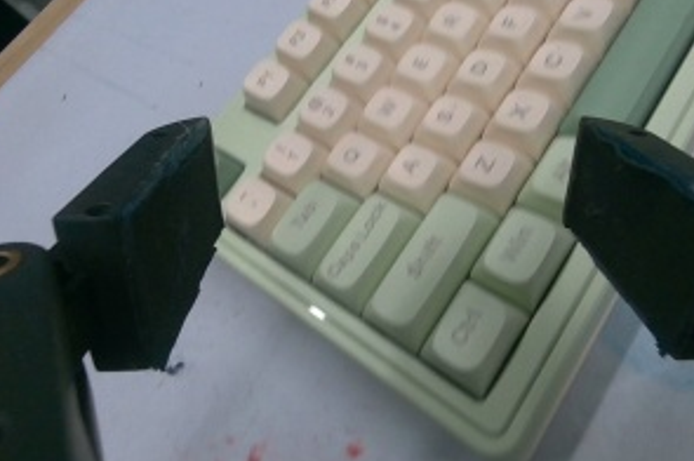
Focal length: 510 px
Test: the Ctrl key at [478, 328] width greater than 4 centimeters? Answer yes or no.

no

